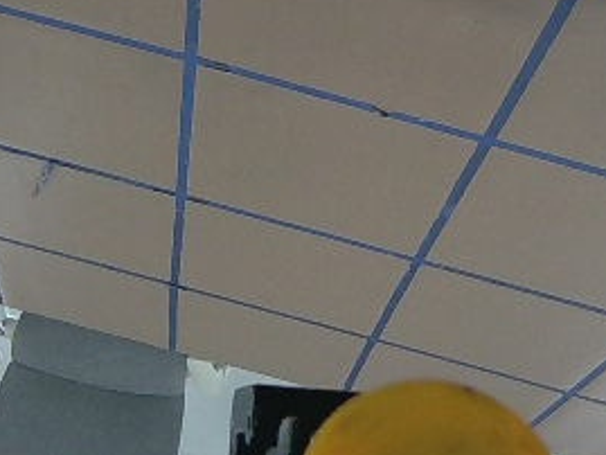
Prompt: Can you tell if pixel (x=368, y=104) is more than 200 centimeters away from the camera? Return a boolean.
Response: False

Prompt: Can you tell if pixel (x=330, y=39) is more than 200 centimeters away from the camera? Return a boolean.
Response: False

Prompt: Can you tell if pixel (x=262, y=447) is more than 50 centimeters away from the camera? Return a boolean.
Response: False

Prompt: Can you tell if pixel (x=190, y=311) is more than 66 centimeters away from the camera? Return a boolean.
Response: True

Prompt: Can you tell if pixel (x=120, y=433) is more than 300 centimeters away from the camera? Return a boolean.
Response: False

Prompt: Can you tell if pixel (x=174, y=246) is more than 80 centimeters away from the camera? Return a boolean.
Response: True

